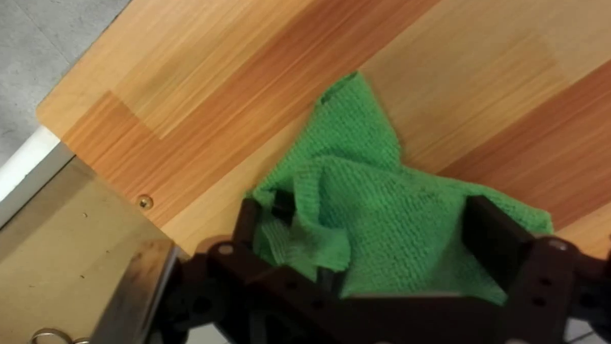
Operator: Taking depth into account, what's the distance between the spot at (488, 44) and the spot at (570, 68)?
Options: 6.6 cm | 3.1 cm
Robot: 3.1 cm
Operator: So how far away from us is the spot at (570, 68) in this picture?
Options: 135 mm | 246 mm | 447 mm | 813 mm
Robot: 135 mm
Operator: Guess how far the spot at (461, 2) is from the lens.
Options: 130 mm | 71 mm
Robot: 130 mm
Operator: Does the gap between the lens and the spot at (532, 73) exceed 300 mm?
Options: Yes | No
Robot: No
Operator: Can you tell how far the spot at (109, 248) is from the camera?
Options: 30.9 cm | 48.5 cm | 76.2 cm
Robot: 30.9 cm
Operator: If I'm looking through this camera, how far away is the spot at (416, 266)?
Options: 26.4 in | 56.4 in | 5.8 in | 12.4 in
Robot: 5.8 in
